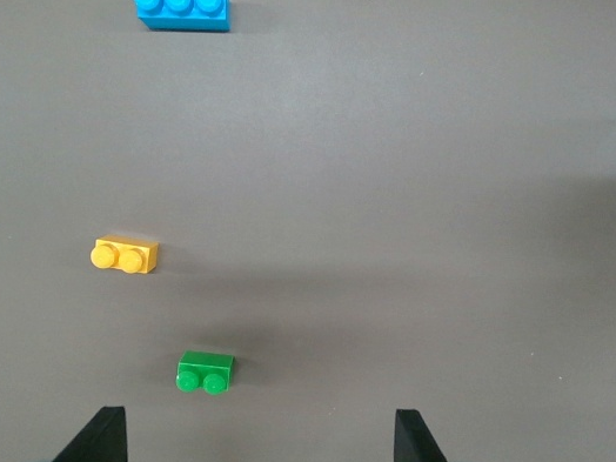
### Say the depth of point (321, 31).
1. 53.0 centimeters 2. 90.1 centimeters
1. 53.0 centimeters

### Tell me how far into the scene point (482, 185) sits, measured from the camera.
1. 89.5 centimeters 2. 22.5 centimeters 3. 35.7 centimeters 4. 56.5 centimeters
4. 56.5 centimeters

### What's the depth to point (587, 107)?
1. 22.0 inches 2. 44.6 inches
1. 22.0 inches

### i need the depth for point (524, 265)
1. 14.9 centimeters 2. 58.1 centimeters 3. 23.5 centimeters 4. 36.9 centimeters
2. 58.1 centimeters

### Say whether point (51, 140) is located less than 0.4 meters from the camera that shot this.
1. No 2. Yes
1. No

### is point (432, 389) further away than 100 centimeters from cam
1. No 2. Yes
1. No

